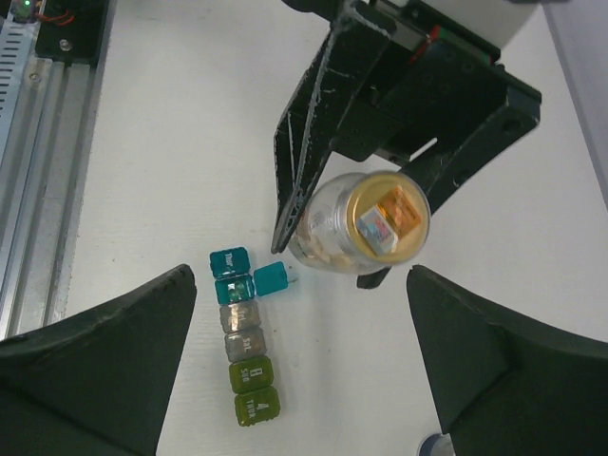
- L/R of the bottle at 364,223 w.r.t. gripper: right
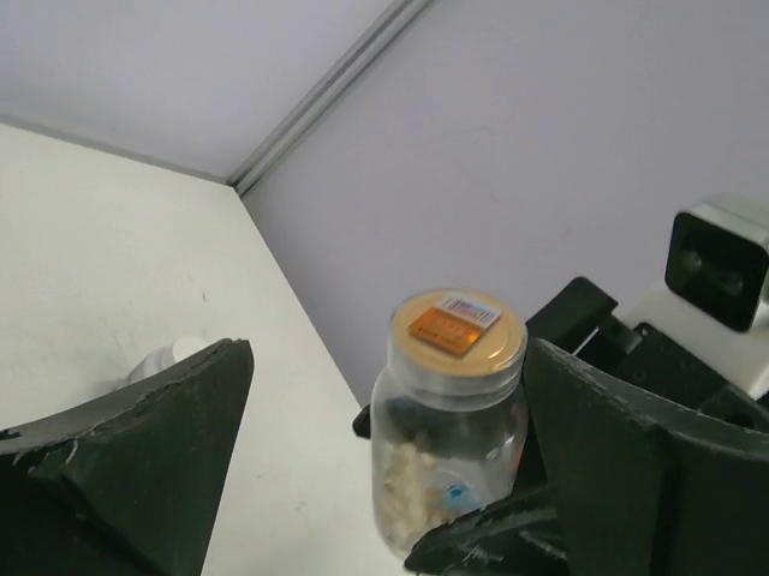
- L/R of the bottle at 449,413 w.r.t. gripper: right
